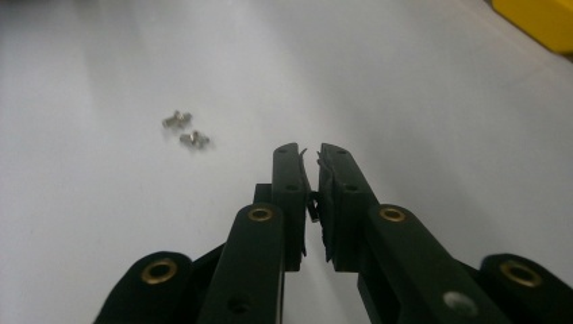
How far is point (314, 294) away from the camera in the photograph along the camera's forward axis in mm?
124

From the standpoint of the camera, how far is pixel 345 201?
7.7 centimetres

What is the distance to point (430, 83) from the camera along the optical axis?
17.7 cm

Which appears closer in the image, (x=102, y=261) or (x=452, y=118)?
(x=102, y=261)

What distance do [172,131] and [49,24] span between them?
14.0cm

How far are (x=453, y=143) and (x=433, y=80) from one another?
0.04 metres

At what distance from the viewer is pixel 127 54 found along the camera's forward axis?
192 mm

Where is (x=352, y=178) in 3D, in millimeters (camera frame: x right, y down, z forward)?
(19, 5, 84)

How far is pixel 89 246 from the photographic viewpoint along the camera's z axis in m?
0.14

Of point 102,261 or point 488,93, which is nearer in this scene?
point 102,261

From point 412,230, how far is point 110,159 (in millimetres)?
153

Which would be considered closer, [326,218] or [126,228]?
[326,218]

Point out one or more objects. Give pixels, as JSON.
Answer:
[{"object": "small screw", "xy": [312, 205]}]

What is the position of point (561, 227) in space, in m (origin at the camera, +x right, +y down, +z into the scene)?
(0.127, 0.030, 0.135)

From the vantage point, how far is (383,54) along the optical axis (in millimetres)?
188

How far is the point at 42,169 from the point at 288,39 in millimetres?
162

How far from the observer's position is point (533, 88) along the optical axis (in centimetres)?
17.3

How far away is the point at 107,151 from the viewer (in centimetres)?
15.9
